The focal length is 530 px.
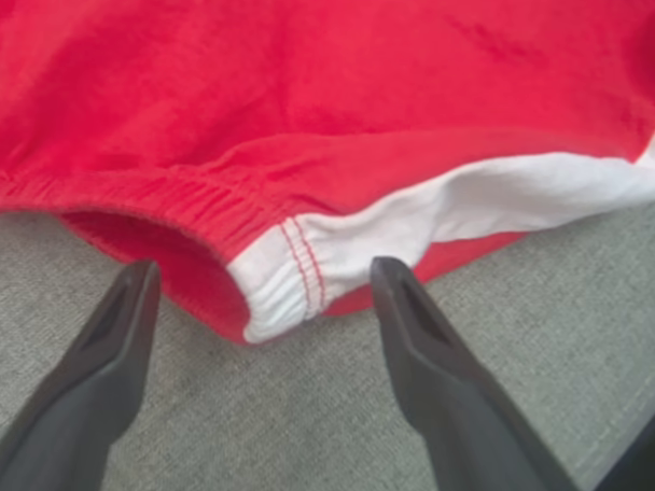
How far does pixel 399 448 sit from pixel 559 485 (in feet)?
0.35

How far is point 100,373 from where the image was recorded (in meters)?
0.08

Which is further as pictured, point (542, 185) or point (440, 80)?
point (440, 80)

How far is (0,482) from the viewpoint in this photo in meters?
0.06

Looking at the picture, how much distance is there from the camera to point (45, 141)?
0.467 ft

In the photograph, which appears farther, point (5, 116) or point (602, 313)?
point (602, 313)

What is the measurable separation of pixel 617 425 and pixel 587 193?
8.2cm

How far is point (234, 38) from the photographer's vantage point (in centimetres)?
16.2

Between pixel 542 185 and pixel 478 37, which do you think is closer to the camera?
pixel 542 185

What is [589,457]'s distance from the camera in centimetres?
17.9

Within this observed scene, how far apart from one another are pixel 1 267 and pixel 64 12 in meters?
0.08

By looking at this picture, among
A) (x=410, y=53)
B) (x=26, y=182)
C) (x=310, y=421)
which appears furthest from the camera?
(x=410, y=53)

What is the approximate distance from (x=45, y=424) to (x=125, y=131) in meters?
0.10

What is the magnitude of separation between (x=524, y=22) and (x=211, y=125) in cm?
11.8

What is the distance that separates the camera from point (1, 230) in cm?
14.8

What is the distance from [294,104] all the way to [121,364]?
110mm

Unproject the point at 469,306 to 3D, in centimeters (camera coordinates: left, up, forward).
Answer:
(-4.6, -2.0, 18.0)

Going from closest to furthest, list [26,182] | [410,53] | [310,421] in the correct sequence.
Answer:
1. [26,182]
2. [310,421]
3. [410,53]

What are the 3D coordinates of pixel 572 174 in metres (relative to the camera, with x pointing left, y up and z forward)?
(-0.069, 0.020, 0.156)

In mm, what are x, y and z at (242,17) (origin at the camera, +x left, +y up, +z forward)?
(27, 72, 165)

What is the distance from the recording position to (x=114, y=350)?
80 mm

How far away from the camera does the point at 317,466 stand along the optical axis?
15.8cm

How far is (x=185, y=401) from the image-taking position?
151 mm
